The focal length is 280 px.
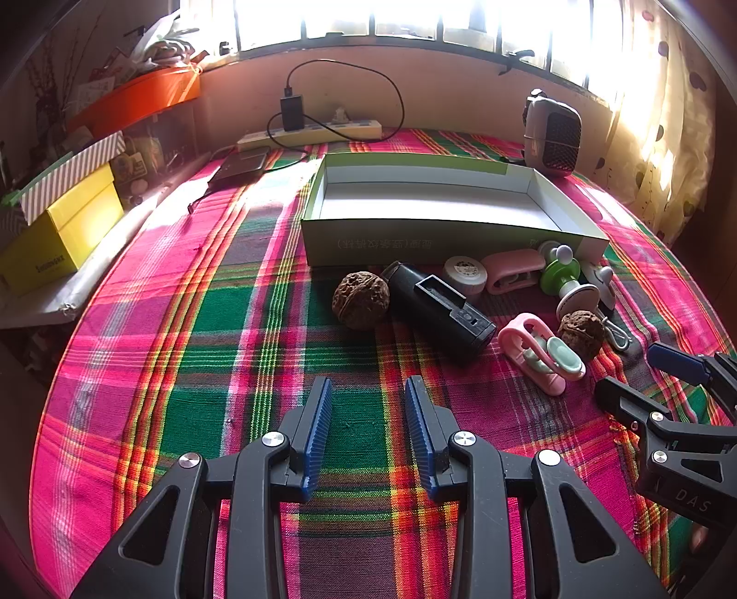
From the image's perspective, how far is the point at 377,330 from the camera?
154 mm

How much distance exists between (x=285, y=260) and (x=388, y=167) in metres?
0.159

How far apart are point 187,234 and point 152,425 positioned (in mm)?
194

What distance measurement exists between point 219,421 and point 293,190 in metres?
0.245

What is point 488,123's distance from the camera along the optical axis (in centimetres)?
50.5

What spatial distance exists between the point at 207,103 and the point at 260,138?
0.223 m

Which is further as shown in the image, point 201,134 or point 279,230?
point 201,134

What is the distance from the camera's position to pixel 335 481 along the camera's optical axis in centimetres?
10.1

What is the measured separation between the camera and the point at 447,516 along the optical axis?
0.292 feet

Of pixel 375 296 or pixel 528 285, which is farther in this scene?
pixel 528 285

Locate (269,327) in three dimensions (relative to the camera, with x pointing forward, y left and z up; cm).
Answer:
(15.5, 5.6, -0.8)

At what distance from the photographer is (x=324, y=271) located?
185 millimetres

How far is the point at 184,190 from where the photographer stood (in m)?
0.312

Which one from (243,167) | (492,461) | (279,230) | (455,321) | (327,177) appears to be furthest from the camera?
(243,167)

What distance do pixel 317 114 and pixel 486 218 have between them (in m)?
0.465

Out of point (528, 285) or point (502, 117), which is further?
point (502, 117)

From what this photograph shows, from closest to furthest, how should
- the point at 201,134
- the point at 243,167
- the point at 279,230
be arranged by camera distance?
the point at 279,230 < the point at 243,167 < the point at 201,134

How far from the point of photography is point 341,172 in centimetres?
27.1

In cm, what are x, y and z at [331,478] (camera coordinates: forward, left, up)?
(10.2, 1.5, -6.8)

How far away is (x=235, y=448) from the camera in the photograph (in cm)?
10.8

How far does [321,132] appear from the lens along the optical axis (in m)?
0.410

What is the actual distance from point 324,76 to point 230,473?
2.095 feet

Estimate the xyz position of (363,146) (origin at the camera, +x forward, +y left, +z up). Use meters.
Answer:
(0.400, 0.009, 0.268)
